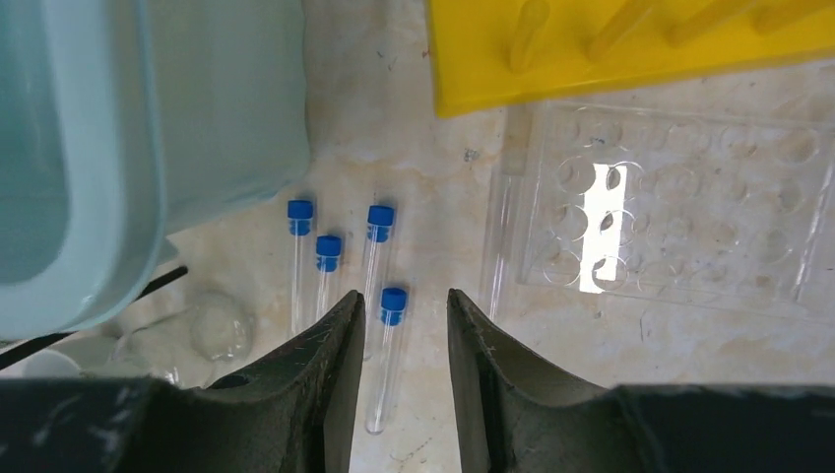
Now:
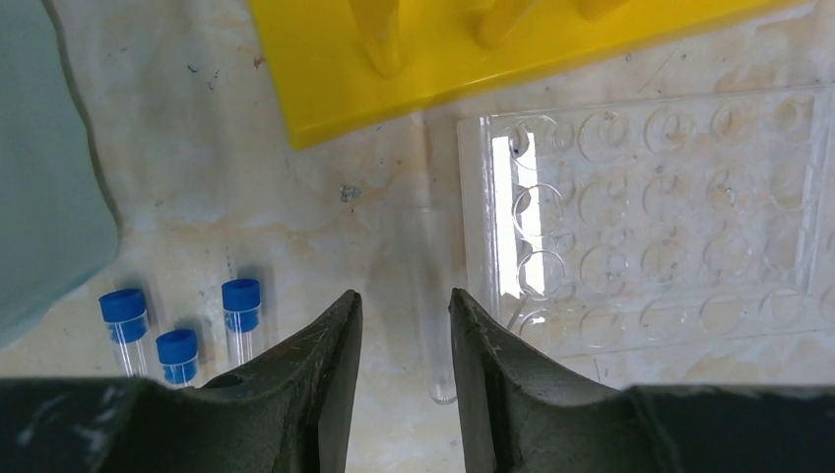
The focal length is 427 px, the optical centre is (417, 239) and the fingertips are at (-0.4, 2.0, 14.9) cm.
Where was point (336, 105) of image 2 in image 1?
[476, 90]
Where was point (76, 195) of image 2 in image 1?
[289, 129]
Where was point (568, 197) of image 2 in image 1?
[630, 182]
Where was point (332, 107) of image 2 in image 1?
[473, 91]
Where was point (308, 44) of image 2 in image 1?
[464, 45]
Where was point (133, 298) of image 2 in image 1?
[307, 205]
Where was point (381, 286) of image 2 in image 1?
[480, 229]
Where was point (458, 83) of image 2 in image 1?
[566, 83]
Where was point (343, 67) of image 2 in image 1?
[486, 63]
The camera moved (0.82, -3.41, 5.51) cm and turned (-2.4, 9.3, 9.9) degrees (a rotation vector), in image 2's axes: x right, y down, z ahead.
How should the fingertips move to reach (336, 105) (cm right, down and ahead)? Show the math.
Match in image 1: (476, 90)
Lens distortion: small
With the camera's turn undone = (476, 90) rotated by (2.4, -9.3, -9.9) degrees = (379, 68)
Parallax in x = 379 - 336 = 43 px
Pixels from centre = 379 - 417 = -38 px
Depth = (focal length · move right - pixels from centre · move ahead) / parallax = (427 · 0.82 - (-38) · 5.51) / 43 = (350.14 - (-209.38)) / 43 = 559.52 / 43 = 13.0 cm
Right of the camera = (x - centre x) · depth / focal length = (336 - 417) · 13.0 / 427 = -2.5 cm
Down from the camera = (y - centre y) · depth / focal length = (105 - 239) · 13.0 / 427 = -4.1 cm
From the fingertips = (right, down, depth) - fingertips = (-2.5, -4.1, 13.0) - (-0.4, 2.0, 14.9) = (-2.1, -6.1, -1.9) cm
Would the fingertips close on that exact spot? no
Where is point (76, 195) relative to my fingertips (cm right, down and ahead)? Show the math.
Match in image 1: (289, 129)
Lens distortion: small
With the camera's turn undone = (289, 129) rotated by (2.4, -9.3, -9.9) degrees = (187, 133)
Parallax in x = 187 - 76 = 111 px
Pixels from centre = 187 - 417 = -230 px
Depth = (focal length · move right - pixels from centre · move ahead) / parallax = (427 · 0.82 - (-230) · 5.51) / 111 = (350.14 - (-1267.3)) / 111 = 1617.44 / 111 = 14.6 cm
Right of the camera ≈ -11.9 cm
Down from the camera ≈ -1.5 cm
From the fingertips = (right, down, depth) - fingertips = (-11.9, -1.5, 14.6) - (-0.4, 2.0, 14.9) = (-11.5, -3.5, -0.3) cm
Would the fingertips close on that exact spot? no
